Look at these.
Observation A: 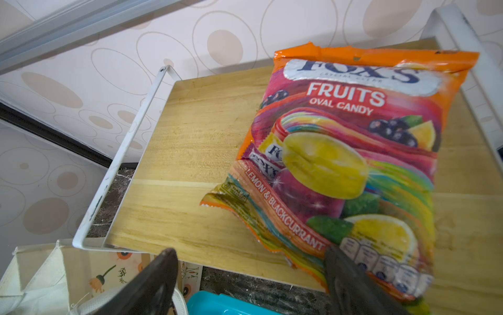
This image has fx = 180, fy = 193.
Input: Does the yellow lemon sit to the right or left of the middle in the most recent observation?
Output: Right.
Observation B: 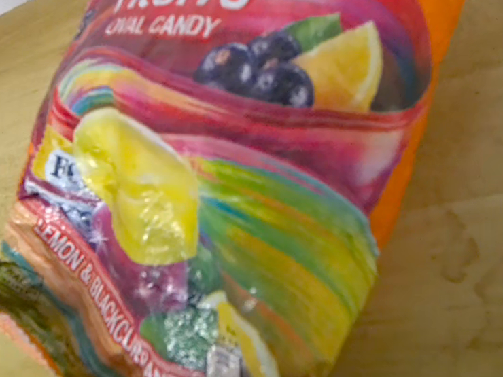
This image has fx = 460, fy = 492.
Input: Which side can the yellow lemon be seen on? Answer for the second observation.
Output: Right.
